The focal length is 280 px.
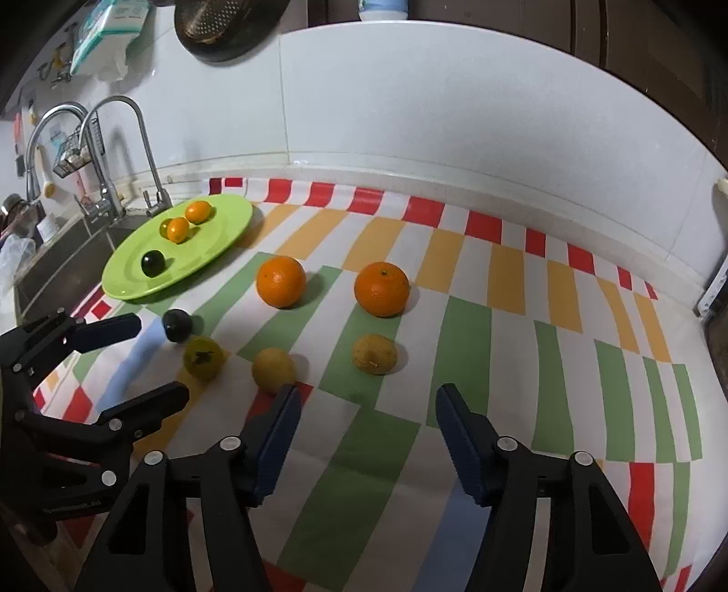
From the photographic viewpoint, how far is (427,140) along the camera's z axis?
28.1cm

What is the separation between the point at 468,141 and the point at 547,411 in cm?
28.6

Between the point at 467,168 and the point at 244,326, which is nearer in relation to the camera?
the point at 244,326

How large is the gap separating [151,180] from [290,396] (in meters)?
0.663

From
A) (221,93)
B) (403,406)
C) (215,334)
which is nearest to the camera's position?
(403,406)

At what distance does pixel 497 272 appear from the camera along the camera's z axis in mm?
252

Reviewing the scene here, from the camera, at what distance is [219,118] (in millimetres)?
320

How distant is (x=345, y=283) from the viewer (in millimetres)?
237

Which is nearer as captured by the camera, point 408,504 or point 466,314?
point 408,504

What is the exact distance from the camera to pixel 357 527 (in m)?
0.112

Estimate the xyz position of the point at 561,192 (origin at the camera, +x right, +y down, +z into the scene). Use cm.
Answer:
(23.4, -14.7, 25.8)

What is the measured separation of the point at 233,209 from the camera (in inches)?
12.46

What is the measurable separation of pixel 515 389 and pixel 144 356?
288 millimetres

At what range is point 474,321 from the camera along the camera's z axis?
0.684ft

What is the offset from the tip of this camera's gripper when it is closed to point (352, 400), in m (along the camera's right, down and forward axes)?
(-0.011, 0.016, 0.035)

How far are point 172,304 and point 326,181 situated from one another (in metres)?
0.246

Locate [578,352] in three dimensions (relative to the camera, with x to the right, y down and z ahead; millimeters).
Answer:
(176, 33, 185)

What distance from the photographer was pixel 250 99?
0.289 metres

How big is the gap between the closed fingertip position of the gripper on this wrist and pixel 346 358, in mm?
59

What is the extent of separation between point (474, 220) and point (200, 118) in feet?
1.520

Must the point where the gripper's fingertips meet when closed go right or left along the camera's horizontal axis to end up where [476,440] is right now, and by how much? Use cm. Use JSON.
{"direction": "right", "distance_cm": 3.3}

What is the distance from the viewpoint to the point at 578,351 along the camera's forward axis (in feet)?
0.609

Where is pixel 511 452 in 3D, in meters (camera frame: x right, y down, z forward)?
(0.043, 0.042, 0.068)

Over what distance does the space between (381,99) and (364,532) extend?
390mm

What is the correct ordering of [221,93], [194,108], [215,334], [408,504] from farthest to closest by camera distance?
[194,108] > [221,93] > [215,334] > [408,504]

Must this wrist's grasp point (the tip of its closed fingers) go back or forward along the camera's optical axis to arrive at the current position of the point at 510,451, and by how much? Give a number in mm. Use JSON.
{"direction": "back", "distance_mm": 60}

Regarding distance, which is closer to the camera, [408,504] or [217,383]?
[408,504]
